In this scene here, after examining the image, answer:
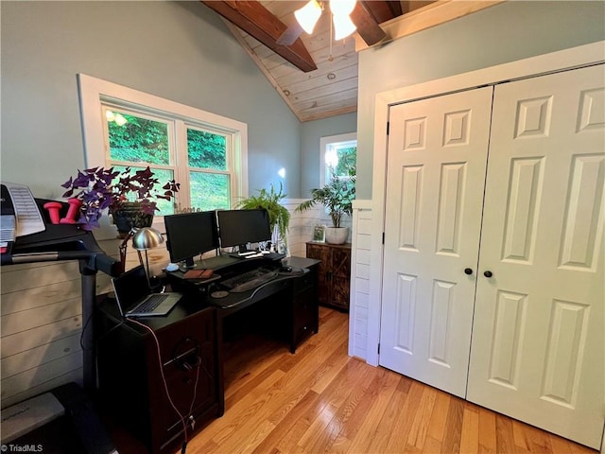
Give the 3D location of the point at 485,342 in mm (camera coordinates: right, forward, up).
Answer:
(1183, 1679, -749)

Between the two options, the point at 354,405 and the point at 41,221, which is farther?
the point at 354,405

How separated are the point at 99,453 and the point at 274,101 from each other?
3194mm

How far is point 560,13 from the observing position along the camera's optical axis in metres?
1.36

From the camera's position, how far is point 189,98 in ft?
7.29

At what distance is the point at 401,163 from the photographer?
72.7 inches

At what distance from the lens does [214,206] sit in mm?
2619

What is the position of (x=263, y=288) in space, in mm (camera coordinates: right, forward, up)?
(-285, 1888, -444)

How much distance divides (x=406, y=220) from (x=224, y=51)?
88.9 inches

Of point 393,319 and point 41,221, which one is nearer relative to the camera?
point 41,221

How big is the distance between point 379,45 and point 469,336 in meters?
2.12

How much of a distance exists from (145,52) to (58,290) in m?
1.73

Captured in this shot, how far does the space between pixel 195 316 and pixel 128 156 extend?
139 centimetres

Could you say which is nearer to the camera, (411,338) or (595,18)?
(595,18)

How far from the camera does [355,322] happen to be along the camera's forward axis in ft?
7.23

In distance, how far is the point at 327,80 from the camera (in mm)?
2855

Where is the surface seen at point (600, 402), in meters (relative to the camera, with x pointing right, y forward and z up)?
(1.63, 1.42, -0.96)

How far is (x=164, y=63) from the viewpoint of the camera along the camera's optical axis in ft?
6.67

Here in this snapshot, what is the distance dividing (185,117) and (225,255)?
4.05ft

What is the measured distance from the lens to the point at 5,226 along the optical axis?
3.67 feet

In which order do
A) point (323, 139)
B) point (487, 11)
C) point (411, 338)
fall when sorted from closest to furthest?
point (487, 11)
point (411, 338)
point (323, 139)

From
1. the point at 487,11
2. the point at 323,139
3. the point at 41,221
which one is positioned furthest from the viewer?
the point at 323,139

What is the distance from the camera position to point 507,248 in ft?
5.13
